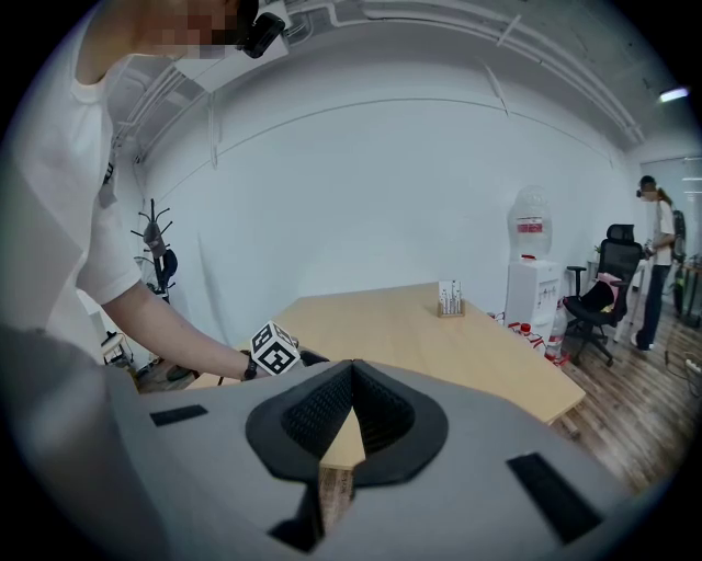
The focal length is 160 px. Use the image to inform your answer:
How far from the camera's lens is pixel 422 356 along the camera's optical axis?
421mm

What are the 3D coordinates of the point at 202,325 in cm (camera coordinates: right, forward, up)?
(-177.7, 151.6, -56.2)

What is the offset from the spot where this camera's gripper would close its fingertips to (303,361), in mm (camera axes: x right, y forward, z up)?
(-110, 250, -141)

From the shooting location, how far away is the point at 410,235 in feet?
3.503

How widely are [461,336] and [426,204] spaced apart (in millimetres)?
897

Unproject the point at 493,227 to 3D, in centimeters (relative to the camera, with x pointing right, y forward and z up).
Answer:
(103.3, 98.4, 37.8)

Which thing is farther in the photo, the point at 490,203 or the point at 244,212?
the point at 244,212

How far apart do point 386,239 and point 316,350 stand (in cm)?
83.3

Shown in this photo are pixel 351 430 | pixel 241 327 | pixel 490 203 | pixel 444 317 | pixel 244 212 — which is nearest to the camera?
pixel 351 430

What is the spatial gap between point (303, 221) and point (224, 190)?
87.6 cm

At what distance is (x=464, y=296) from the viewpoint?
1.103 m

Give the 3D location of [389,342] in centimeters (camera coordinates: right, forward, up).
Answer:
(12.0, 51.8, -21.1)

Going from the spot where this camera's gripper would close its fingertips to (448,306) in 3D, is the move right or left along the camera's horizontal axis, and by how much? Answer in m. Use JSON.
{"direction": "right", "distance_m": 0.387}

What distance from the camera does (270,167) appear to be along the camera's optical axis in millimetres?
1071

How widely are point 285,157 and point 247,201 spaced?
0.466m

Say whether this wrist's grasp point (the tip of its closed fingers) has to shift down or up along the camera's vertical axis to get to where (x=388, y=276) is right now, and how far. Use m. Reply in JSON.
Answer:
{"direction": "up", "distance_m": 0.065}

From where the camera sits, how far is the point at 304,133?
0.992 meters

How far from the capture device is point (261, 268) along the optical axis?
1242 mm

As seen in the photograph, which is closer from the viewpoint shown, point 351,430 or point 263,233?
point 351,430

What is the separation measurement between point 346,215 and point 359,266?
0.366 meters

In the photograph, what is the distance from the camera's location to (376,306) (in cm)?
84.5

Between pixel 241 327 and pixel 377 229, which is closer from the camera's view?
pixel 377 229

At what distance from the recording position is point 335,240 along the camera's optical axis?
3.703ft

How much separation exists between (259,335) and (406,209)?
1.084 metres

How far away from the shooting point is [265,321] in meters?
1.338

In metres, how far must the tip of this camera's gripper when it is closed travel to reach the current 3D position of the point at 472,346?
0.487

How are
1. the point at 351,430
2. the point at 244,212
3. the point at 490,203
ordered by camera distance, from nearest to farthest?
the point at 351,430, the point at 490,203, the point at 244,212
